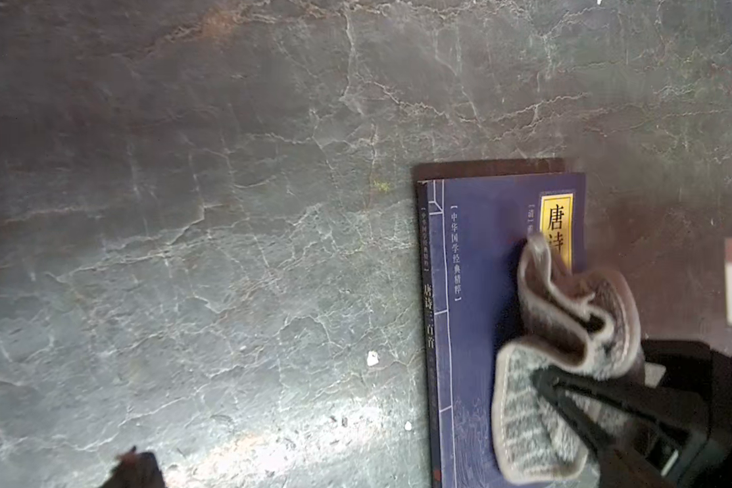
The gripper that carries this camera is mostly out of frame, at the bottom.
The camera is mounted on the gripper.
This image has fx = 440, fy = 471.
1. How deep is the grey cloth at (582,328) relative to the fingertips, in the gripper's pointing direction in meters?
Around 0.118 m forward.
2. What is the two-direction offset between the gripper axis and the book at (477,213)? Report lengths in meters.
In gripper coordinates, pointing the fingers straight at the book at (477,213) calls for a shift of 0.053 m right and 0.020 m down.
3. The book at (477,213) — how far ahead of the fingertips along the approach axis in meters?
0.160 m or so.
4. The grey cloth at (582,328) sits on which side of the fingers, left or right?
Right, I think.
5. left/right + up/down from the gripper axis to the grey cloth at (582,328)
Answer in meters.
Move the gripper 0.103 m right and 0.062 m down.
